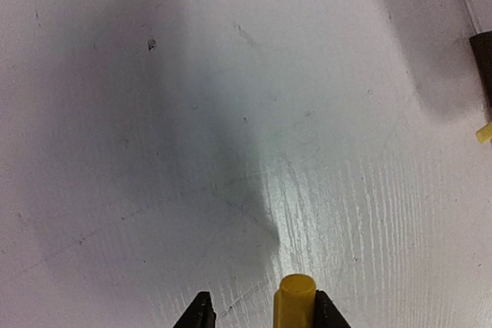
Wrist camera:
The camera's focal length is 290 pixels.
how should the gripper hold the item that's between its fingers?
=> lightly, by its sides
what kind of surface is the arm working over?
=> scuffed, marked white surface
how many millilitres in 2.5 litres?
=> 2500 ml
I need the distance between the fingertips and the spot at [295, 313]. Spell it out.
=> Two centimetres
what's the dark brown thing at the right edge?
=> can't tell, it's mostly out of frame
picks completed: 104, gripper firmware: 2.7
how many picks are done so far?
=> 104 picks have been completed so far.
